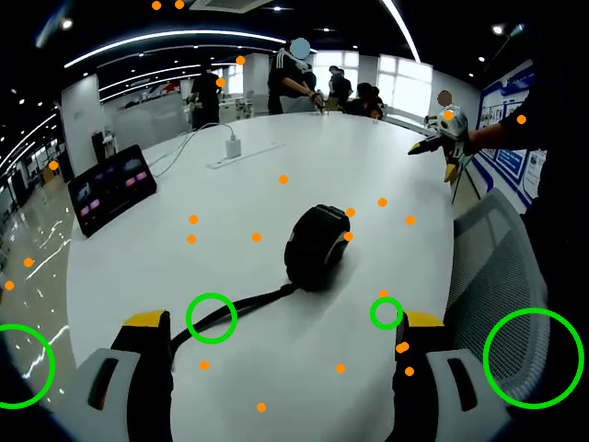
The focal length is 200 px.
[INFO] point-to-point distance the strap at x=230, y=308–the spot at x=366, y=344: 6.0 inches
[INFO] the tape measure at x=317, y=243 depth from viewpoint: 7.2 inches
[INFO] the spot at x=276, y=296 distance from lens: 8.3 inches
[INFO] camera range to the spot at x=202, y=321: 6.8 inches
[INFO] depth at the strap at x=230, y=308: 7.2 inches
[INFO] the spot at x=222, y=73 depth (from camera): 190.1 inches
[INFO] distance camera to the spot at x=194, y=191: 15.9 inches
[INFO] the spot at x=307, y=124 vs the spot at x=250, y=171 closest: the spot at x=250, y=171
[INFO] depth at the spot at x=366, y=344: 6.8 inches
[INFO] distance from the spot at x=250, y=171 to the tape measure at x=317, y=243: 14.2 inches
